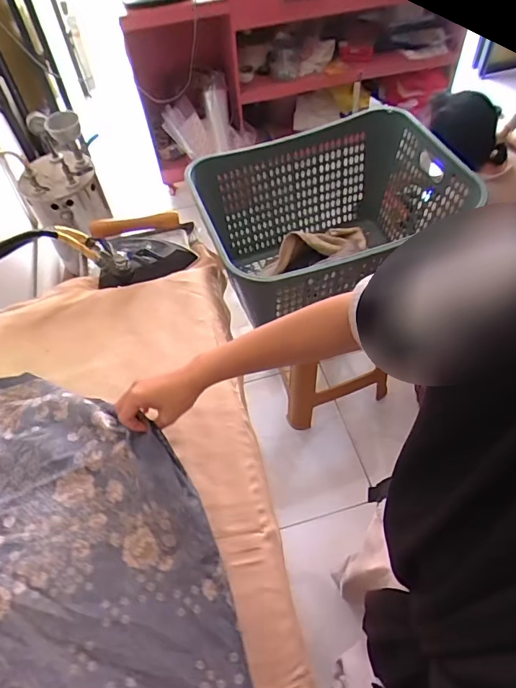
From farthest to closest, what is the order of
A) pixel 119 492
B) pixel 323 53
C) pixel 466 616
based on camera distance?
pixel 323 53
pixel 119 492
pixel 466 616

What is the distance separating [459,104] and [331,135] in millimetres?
422

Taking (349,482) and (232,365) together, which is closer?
(232,365)

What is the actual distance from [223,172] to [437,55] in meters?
1.45

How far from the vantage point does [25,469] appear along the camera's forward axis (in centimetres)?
64.2

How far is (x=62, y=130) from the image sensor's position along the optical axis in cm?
144.7

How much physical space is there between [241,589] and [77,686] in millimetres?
197

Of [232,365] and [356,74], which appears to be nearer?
[232,365]

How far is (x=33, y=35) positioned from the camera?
212.1cm

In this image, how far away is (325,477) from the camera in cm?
167.7

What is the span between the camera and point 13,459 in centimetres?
65.8

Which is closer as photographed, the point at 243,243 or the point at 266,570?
the point at 266,570

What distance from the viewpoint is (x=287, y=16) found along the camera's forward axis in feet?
5.31

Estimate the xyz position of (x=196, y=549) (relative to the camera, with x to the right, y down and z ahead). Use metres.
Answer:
(-0.069, 0.229, 0.516)

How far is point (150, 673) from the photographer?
467 mm

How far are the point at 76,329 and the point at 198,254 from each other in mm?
292

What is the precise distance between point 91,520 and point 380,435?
4.029 feet

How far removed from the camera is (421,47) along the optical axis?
1974mm

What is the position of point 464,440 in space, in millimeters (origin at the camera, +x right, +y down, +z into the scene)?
(112, 52, 252)

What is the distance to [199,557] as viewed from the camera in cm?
51.2

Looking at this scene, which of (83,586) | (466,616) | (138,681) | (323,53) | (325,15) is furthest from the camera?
(323,53)

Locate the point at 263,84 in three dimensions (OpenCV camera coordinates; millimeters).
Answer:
(23, -1088, 1942)

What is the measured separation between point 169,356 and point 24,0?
83.35 inches
